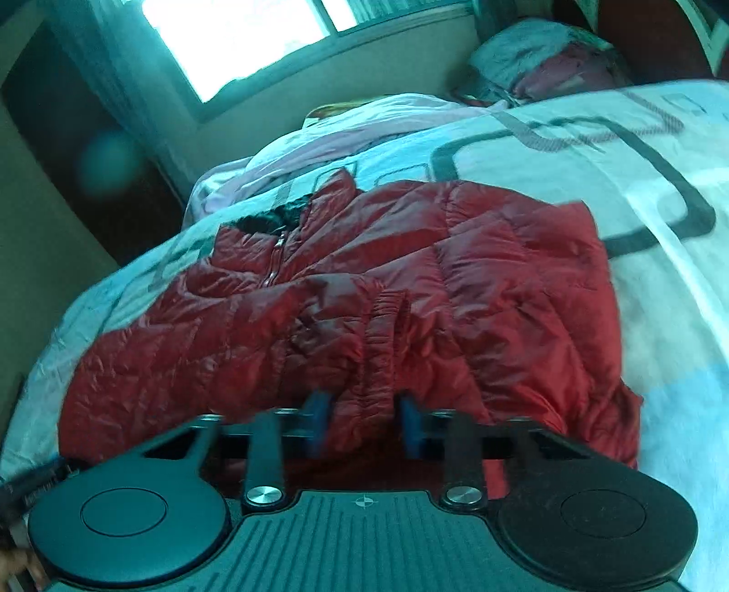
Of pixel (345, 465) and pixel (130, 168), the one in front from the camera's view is pixel (345, 465).
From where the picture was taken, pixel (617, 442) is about 10.9 cm away.
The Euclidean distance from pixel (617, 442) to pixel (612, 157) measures 28.1 cm.
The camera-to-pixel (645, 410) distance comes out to 12.2 cm.
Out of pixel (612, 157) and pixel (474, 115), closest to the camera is pixel (612, 157).
